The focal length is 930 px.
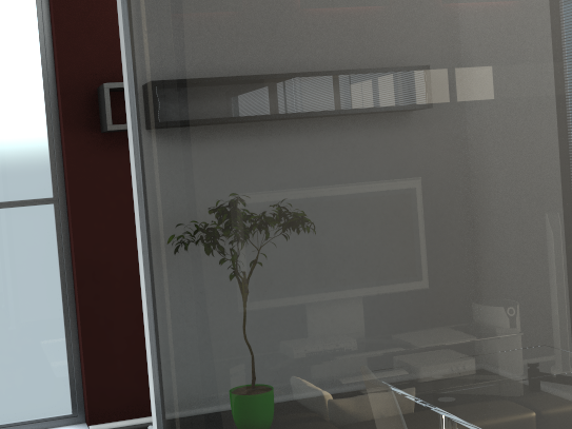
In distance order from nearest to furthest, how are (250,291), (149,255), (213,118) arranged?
(250,291) < (213,118) < (149,255)

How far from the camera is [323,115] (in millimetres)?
939

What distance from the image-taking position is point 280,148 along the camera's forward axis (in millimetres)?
1073

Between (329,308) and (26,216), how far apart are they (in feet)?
18.3

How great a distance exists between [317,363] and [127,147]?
537 centimetres

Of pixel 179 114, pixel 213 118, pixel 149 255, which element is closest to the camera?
pixel 213 118

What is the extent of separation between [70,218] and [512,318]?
5.77 metres

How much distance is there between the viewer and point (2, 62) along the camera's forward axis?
6155 millimetres

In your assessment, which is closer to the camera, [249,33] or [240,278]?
[249,33]

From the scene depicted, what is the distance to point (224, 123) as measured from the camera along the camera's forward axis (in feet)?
4.22

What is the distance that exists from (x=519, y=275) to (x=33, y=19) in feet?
19.8

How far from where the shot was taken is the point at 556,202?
23.3 inches

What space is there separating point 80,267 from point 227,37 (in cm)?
513

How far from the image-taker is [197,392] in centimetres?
161

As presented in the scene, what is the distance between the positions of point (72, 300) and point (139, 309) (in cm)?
48

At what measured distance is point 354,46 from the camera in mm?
854

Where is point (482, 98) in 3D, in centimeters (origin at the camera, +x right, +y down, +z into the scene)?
(14, -8, 66)

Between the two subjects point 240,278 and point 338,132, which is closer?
point 338,132

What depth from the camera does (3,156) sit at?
6.18 m

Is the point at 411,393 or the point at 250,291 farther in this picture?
the point at 250,291

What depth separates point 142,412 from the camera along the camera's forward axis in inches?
249

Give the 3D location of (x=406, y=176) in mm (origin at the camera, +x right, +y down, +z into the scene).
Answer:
(99, -32, 782)

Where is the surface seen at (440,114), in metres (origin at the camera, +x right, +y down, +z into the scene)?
(0.12, -0.08, 0.72)
